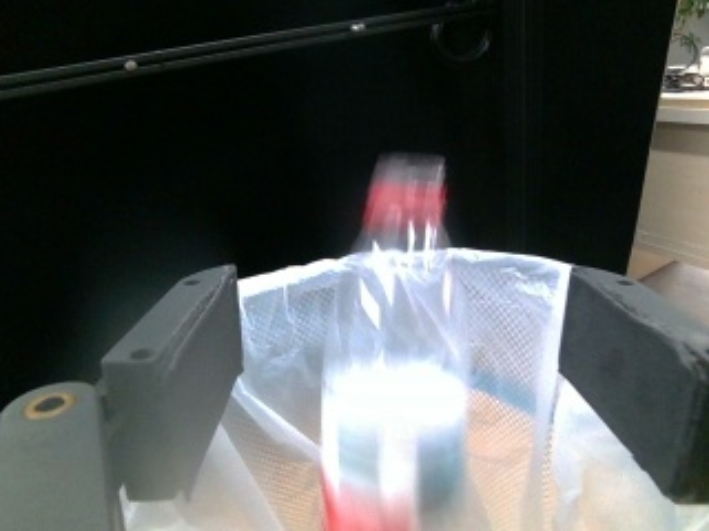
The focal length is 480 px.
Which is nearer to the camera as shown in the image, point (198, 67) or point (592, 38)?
point (198, 67)

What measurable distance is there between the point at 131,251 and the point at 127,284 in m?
0.072

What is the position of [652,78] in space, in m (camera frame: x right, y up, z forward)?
(0.667, 0.419, 1.064)

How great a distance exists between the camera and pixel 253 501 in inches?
10.34

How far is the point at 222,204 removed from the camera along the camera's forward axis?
1.098 meters

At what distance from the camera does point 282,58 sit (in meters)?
1.100

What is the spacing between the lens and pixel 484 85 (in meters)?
1.469

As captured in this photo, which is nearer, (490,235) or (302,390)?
(302,390)

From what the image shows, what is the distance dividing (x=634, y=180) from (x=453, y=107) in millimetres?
534

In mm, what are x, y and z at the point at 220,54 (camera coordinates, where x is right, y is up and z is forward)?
(-281, 444, 1007)

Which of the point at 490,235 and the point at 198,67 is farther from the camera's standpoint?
the point at 490,235

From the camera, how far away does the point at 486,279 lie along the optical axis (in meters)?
0.256

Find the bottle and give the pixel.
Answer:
[399,388]

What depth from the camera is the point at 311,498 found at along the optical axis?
294mm

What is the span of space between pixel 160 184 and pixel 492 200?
0.995 metres

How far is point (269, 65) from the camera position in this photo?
42.75 inches

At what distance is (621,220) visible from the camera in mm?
1256

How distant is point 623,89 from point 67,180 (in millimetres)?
1220
